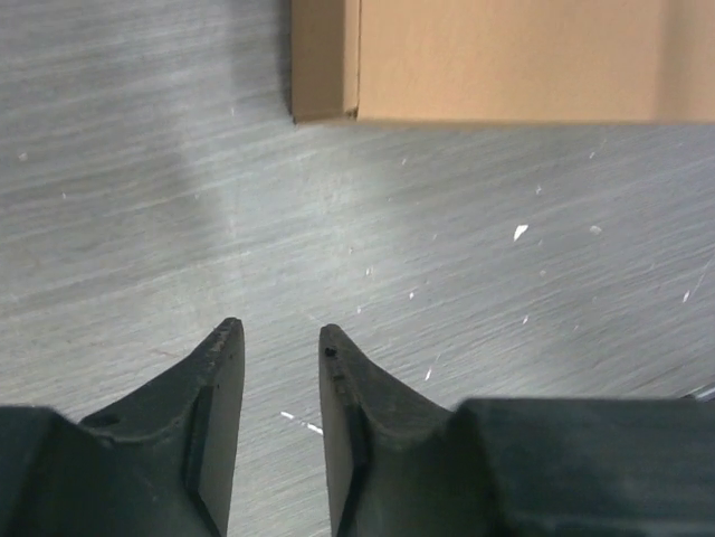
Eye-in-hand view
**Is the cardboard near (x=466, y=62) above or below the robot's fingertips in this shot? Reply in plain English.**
The cardboard near (x=466, y=62) appears above the robot's fingertips in the shot.

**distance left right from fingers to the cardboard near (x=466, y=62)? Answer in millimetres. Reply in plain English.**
The horizontal offset in the image from the tool tip to the cardboard near (x=466, y=62) is 73 millimetres right.

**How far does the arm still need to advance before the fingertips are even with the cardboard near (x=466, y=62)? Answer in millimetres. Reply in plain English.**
In the pointing direction, the distance still to close between the jaws and the cardboard near (x=466, y=62) is 102 millimetres.

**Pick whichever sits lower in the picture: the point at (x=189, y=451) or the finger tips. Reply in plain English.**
The point at (x=189, y=451) is lower in the picture.

